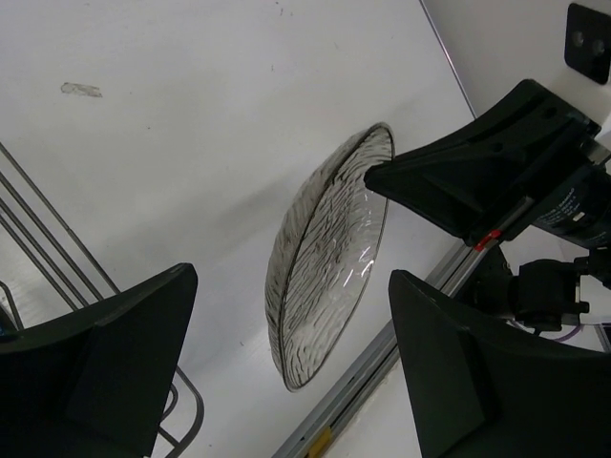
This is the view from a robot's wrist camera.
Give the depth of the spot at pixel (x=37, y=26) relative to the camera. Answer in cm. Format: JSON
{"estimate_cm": 31.1}
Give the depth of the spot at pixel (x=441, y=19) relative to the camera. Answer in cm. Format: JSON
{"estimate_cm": 68.2}
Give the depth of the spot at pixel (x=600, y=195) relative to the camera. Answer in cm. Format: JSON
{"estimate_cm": 24.9}
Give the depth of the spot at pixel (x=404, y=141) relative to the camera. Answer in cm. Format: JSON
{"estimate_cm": 54.8}
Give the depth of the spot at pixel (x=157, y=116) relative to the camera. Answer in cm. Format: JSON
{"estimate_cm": 35.6}
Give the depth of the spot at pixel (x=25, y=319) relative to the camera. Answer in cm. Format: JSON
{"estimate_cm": 28.0}
